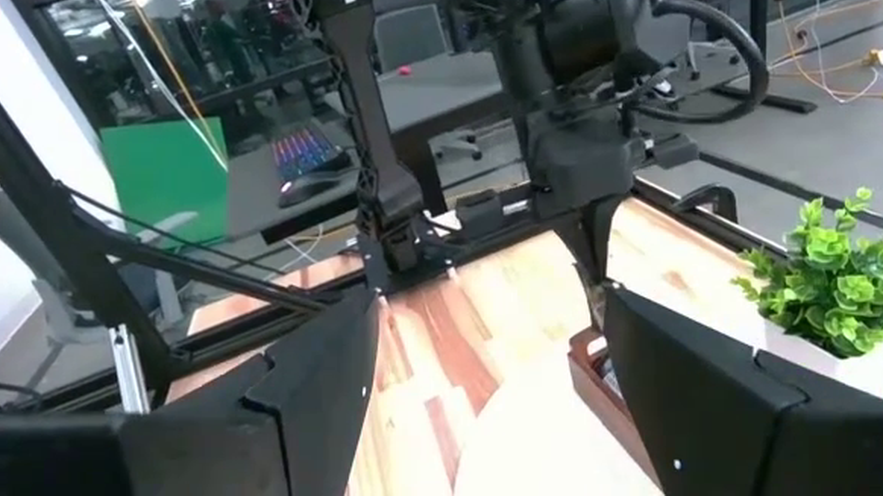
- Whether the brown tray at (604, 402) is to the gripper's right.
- Yes.
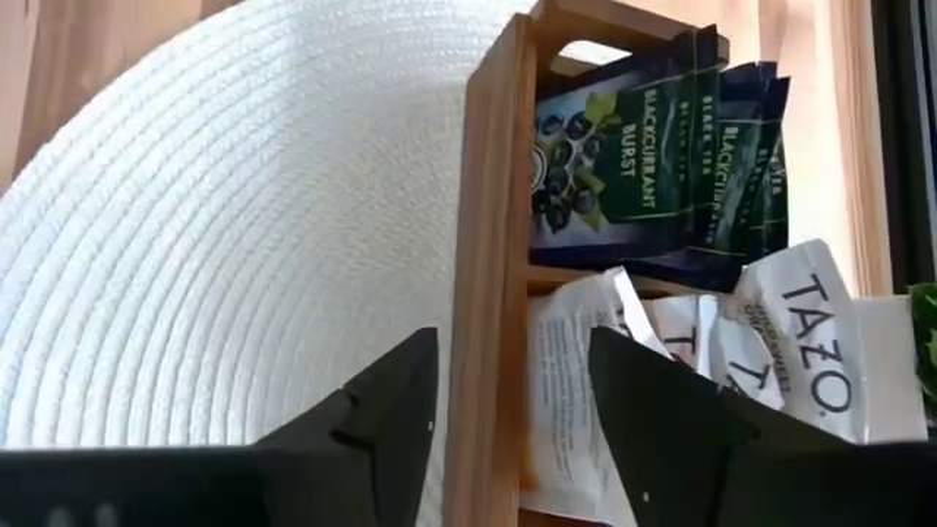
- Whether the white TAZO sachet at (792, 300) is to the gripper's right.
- Yes.
